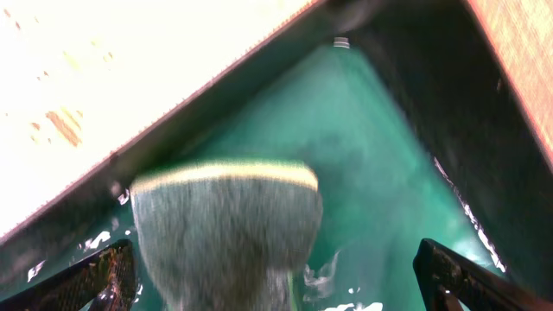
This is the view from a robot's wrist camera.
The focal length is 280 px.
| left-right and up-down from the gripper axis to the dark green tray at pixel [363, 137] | right: 1.4 in, up: 1.1 in |
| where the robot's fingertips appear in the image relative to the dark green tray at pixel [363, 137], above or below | below |
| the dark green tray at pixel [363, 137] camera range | 4.6 in |
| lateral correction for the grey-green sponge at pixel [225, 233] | left |
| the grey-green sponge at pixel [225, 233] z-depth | 3.2 in |
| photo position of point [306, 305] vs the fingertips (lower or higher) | lower |
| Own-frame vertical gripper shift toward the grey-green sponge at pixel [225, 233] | up |
